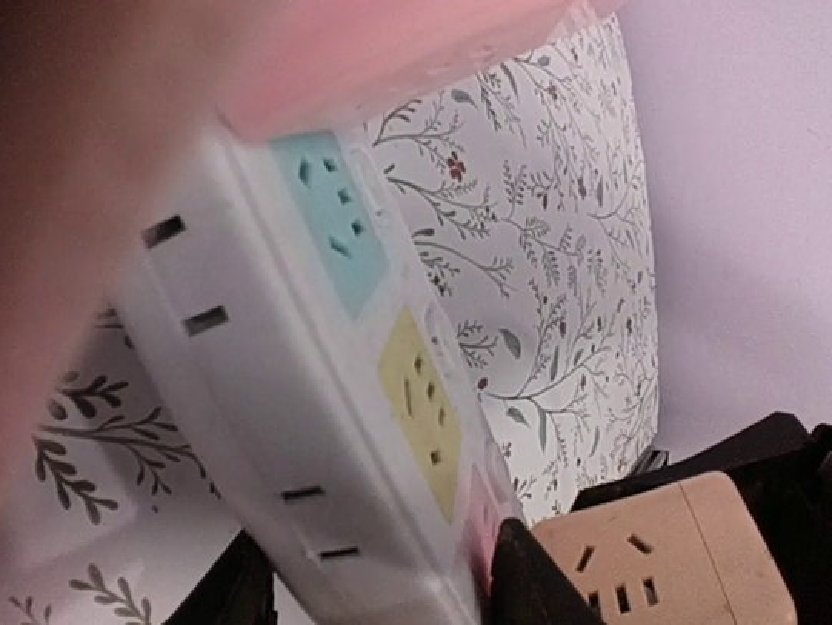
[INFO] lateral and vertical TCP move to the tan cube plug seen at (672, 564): right: 0.066 meters; down: 0.012 meters
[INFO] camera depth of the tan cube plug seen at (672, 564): 0.094 meters
